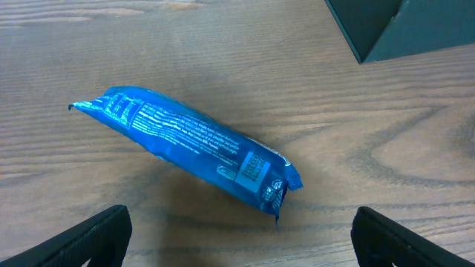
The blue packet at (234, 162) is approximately 1.7 in in width.
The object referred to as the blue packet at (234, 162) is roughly 6.1 in long.
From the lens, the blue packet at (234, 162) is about 6.5 in away.
